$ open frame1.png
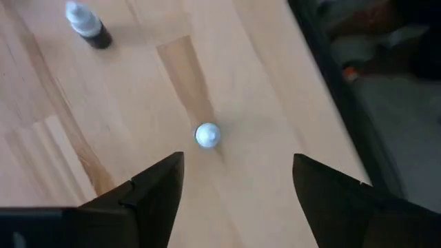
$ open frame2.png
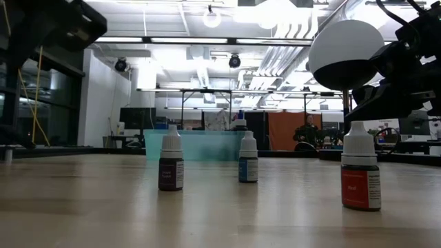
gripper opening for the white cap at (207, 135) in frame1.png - 19 mm
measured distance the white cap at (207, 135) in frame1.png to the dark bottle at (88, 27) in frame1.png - 109 mm
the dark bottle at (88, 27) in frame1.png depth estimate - 149 mm
